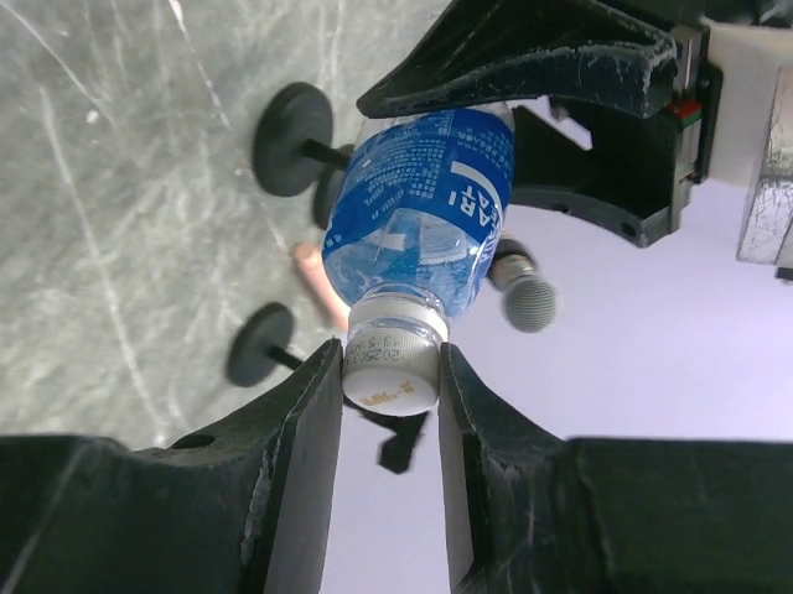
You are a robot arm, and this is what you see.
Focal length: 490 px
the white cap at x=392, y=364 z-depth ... 13 cm
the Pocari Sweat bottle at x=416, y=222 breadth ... 6 cm
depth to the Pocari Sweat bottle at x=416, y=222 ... 16 cm
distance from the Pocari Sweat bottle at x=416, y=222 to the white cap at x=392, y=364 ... 5 cm
